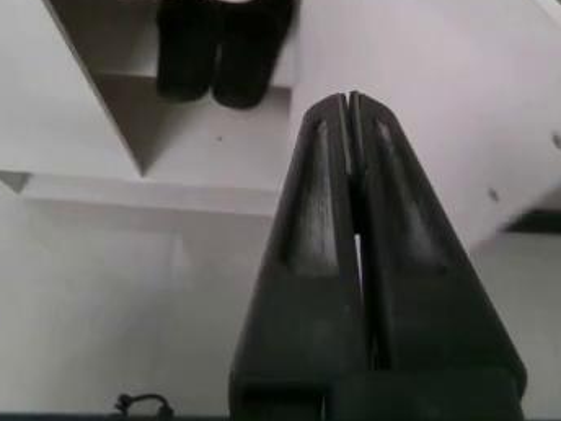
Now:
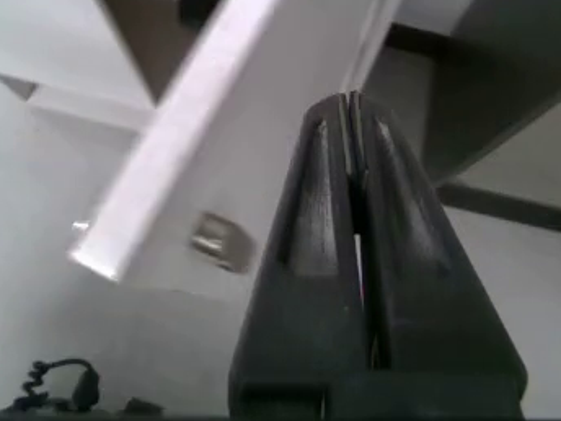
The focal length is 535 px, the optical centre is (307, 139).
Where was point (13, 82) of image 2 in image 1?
[6, 175]
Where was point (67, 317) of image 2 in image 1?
[83, 389]
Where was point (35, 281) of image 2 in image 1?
[47, 360]
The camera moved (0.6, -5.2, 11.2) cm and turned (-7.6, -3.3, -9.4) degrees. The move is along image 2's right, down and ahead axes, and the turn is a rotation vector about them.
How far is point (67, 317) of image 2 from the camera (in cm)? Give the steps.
In image 1: (83, 389)
Lens distortion: small
Corrected for the turn = (83, 389) rotated by (7.6, 3.3, 9.4) degrees = (98, 269)
Shift in y = 269 - 317 = -48 px
Pixels from centre = 269 - 139 = 130 px
Depth = (focal length × move down - pixels from centre × move ahead) / shift = (535 × (-5.2) - 130 × 11.2) / (-48) = (-2782 - 1456) / (-48) = -4238 / (-48) = 88.3 cm
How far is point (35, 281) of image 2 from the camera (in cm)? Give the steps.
In image 1: (47, 360)
Lens distortion: small
Corrected for the turn = (47, 360) rotated by (7.6, 3.3, 9.4) degrees = (68, 237)
Shift in y = 237 - 281 = -44 px
Pixels from centre = 237 - 139 = 98 px
Depth = (focal length × move down - pixels from centre × move ahead) / shift = (535 × (-5.2) - 98 × 11.2) / (-44) = (-2782 - 1097.6) / (-44) = -3879.6 / (-44) = 88.2 cm
